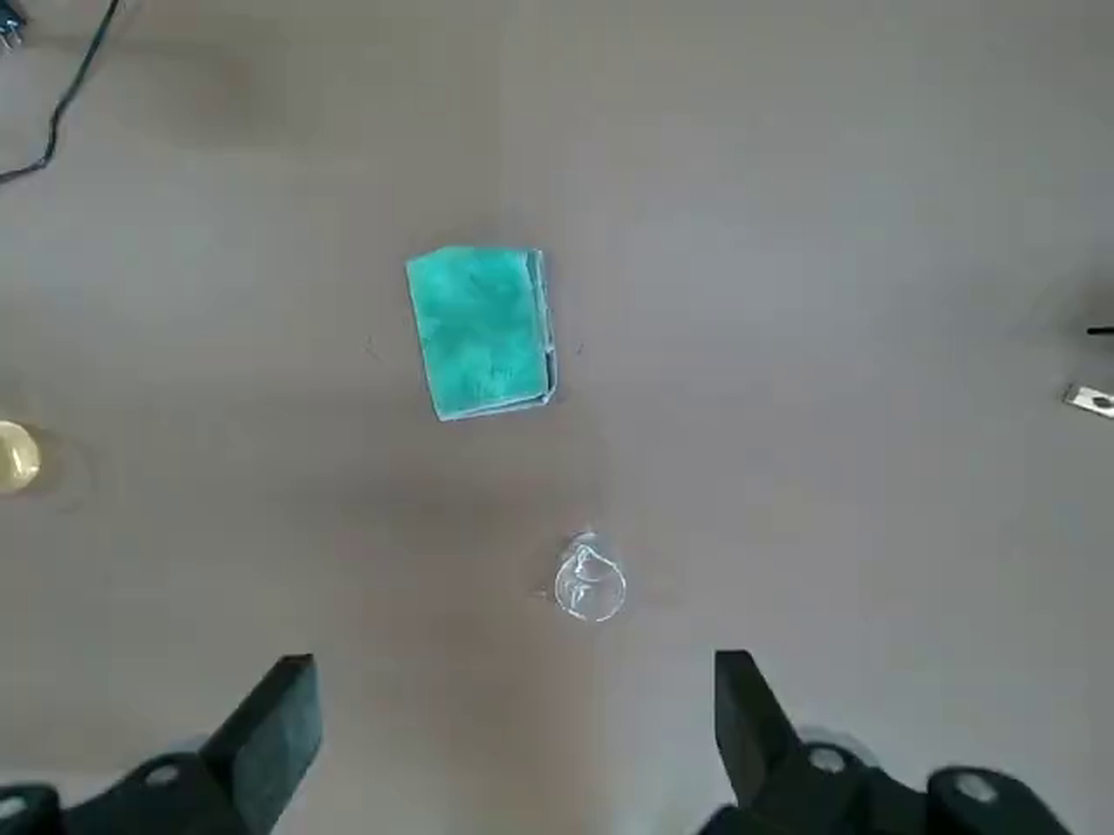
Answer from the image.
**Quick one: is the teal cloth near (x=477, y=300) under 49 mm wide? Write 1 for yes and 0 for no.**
0

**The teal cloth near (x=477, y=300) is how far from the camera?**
Close to 59.1 cm.

